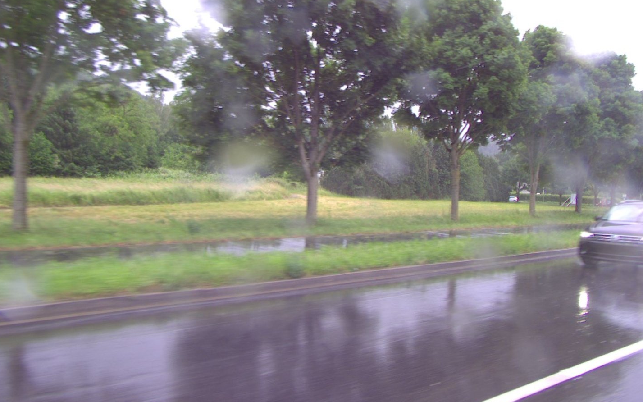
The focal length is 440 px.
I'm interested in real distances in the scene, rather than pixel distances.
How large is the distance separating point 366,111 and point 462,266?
814 centimetres

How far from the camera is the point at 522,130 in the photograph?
29585 millimetres

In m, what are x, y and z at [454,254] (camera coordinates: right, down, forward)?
(3.18, 1.24, 10.77)

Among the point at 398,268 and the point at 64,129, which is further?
the point at 64,129

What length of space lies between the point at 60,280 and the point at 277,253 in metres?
3.59

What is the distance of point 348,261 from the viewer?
8659mm

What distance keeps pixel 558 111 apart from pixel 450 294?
1284 cm

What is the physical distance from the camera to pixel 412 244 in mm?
11876

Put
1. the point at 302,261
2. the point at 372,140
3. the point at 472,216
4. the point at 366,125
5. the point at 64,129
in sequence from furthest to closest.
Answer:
1. the point at 64,129
2. the point at 472,216
3. the point at 372,140
4. the point at 366,125
5. the point at 302,261

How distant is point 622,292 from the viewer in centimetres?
1100

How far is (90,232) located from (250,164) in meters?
59.7

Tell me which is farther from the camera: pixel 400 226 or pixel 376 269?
pixel 400 226

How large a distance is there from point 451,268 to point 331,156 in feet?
27.5

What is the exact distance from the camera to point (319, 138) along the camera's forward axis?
1639 centimetres

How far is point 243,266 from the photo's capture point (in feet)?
24.1

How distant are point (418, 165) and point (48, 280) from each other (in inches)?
2867

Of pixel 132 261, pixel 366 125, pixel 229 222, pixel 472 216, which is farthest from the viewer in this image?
pixel 472 216

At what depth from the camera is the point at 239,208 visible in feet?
76.7

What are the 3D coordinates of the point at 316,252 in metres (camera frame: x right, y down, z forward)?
(-0.10, 0.98, 8.75)

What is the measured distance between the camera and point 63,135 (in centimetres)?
5524

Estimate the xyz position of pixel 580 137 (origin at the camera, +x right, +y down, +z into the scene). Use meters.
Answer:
(18.14, -4.26, 32.07)

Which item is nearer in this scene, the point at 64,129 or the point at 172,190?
the point at 172,190

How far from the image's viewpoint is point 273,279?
7418mm
